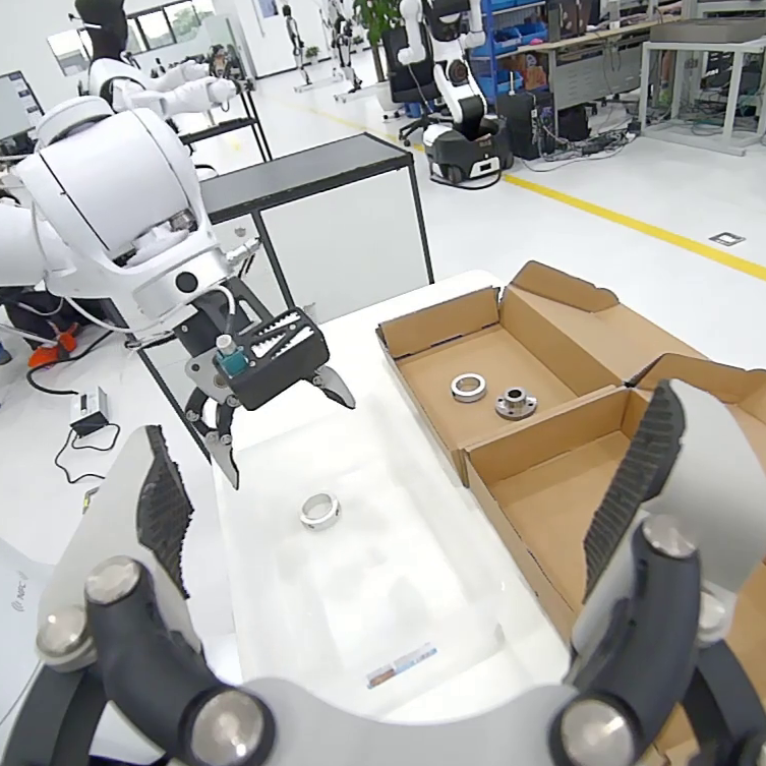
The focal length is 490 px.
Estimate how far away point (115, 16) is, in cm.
165.9
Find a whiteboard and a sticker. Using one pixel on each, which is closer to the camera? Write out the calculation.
Whiteboard: pixel (6, 107), depth ≈ 390.9 cm
Sticker: pixel (417, 655), depth ≈ 44.3 cm
Depths: 44.3 < 390.9
Answer: sticker
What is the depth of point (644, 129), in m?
3.92
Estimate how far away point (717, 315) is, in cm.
198.3
